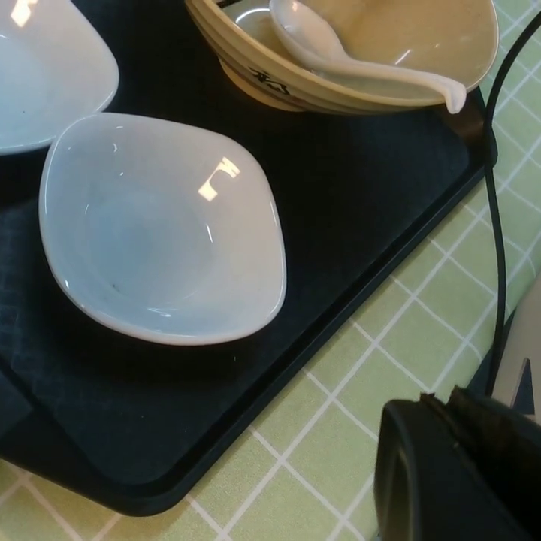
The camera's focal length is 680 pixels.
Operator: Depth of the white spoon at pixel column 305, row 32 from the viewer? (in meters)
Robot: Roughly 0.441 meters from the viewpoint.
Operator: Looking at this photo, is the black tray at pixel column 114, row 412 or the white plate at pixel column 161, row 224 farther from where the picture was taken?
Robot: The white plate is farther.
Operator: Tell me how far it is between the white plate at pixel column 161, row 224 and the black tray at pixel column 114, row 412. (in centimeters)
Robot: 10.4 centimeters
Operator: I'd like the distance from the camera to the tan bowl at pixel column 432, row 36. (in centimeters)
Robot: Its depth is about 44.1 centimeters.
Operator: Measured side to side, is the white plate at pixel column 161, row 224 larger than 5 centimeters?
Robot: yes
